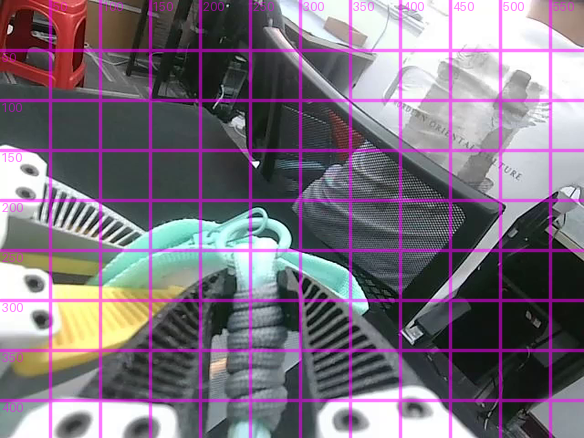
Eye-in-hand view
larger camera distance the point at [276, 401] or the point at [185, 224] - The point at [185, 224].
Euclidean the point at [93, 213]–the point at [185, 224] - 0.031 m.
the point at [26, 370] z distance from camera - 0.097 m.
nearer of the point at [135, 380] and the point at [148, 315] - The point at [135, 380].
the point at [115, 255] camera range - 0.143 m.
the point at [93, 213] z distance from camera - 0.142 m.
